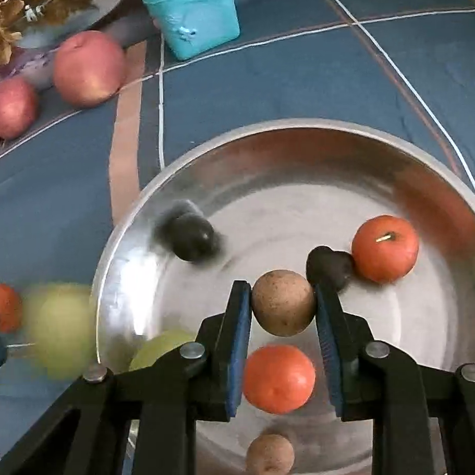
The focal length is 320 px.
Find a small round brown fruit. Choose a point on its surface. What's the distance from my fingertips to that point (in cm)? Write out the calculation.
Where the fingertips would meet: pixel (281, 296), depth ≈ 12.9 cm
Small round brown fruit: pixel (282, 295), depth ≈ 10.8 cm
Ahead = object depth - fingertip depth = 10.8 - 12.9 = -2.1 cm
Right of the fingertips ≈ 0.0 cm
Down from the fingertips ≈ -0.6 cm
Straight-line distance = √(ahead² + right² + down²) = √((-2.1)² + 0.0² + (-0.6)²) = 2.2 cm
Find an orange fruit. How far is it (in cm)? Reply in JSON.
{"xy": [279, 378], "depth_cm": 13.1}
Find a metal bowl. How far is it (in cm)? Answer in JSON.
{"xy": [282, 190], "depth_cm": 20.3}
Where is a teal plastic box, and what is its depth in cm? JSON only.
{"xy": [192, 8], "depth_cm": 23.6}
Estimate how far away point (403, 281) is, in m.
0.17
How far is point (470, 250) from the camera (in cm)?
15.4
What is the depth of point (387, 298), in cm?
17.0
